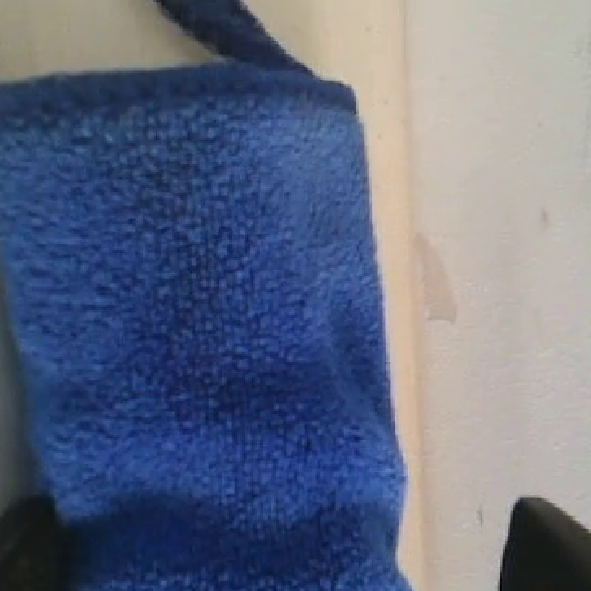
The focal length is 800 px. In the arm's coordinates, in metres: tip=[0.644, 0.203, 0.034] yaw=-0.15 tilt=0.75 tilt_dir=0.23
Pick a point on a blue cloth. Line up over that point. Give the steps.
Blue cloth: at (198, 341)
Where the gripper would land: (288, 553)
Offset right in the picture ≈ -0.015 m
Offset up in the picture ≈ 0.032 m
Picture right, in the arm's axes = (cos(yaw), sin(yaw)) = (cos(-0.15), sin(-0.15)) = (0.989, -0.149)
Picture up, in the arm's axes = (-sin(yaw), cos(yaw)) = (0.149, 0.989)
Move = offset right × picture right + offset up × picture up = -0.015 × (0.989, -0.149) + 0.032 × (0.149, 0.989) = (-0.010, 0.034) m
Target = tip + move = (0.644, 0.203) + (-0.010, 0.034) = (0.634, 0.237) m
Length of the move = √((-0.010)² + 0.034²) = 0.035 m
Lined up before moving (within 0.02 m)? 0.035 ≥ 0.02, so no
